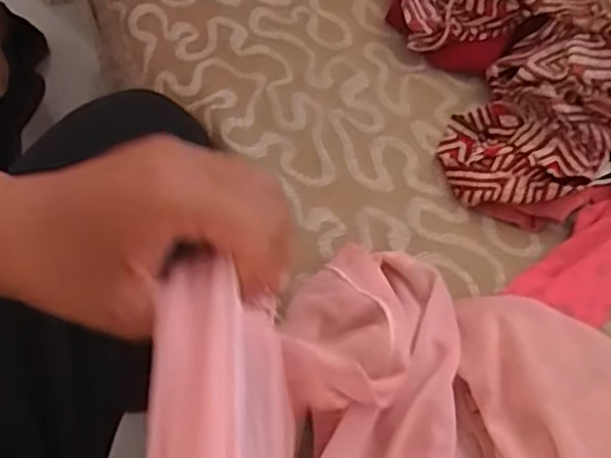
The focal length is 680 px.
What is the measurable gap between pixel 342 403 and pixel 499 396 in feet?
0.31

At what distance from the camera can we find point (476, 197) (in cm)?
50.7

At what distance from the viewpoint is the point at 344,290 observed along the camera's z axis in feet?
1.42

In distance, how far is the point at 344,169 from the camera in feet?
1.75

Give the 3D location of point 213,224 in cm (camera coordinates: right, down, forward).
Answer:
(-3.4, -0.2, 25.1)

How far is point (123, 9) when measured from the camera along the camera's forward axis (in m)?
0.66

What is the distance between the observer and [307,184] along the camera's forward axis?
1.735ft

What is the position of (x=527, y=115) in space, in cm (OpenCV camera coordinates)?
(17.3, -9.1, 53.8)

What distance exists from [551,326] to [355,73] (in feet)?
0.87

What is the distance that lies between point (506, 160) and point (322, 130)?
14.4cm

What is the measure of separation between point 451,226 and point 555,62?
0.496 ft

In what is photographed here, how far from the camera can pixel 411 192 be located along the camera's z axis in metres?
0.53

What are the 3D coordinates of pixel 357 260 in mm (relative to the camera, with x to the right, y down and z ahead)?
(33, 19, 452)

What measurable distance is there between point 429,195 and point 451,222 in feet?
0.09

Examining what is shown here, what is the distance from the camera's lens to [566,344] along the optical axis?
1.402 feet

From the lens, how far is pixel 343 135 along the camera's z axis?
548mm

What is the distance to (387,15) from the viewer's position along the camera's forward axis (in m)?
0.60
